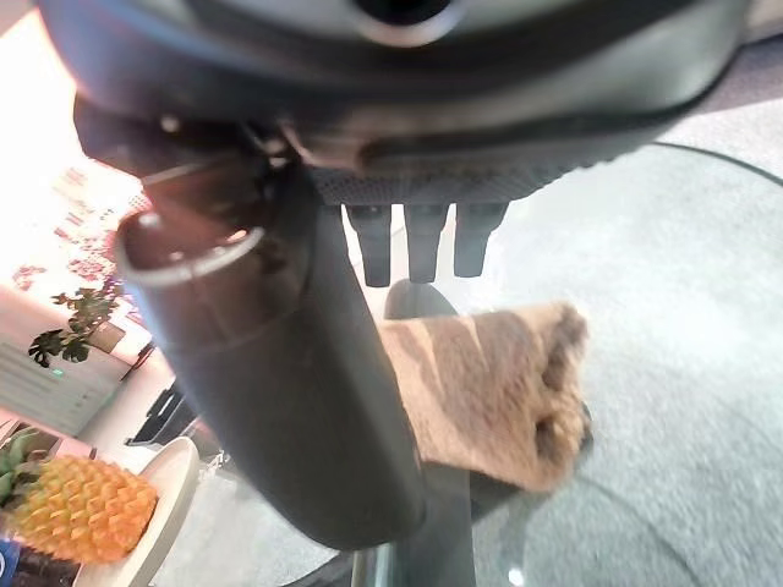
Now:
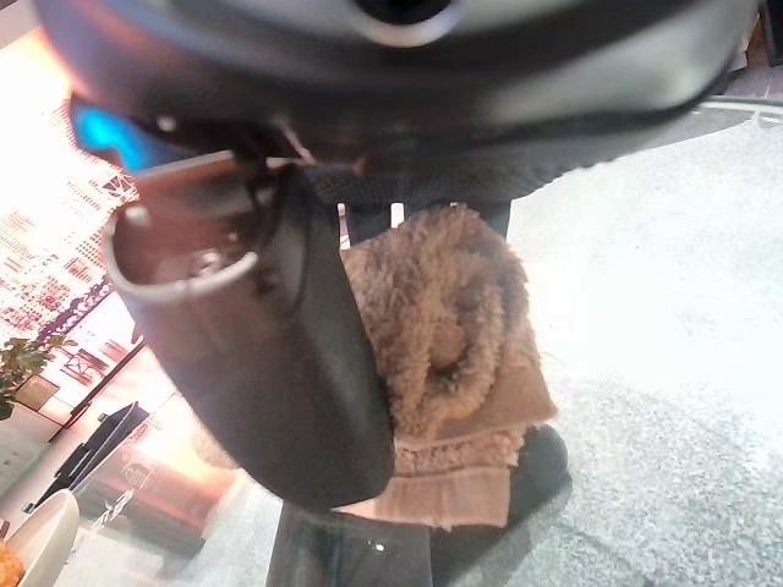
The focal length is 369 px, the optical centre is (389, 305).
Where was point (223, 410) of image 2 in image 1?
on the gripper
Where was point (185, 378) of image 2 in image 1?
on the gripper
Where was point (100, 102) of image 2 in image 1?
on the gripper
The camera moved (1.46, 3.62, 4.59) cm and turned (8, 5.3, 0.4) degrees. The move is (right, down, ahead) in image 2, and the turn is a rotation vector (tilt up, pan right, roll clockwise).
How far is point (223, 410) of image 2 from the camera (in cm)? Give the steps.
Same point in image 1: it moves with the camera, so can't triangulate
Depth ~ 6.4 cm
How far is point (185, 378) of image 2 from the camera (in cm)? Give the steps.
Same point in image 1: it moves with the camera, so can't triangulate
Depth ~ 6.0 cm
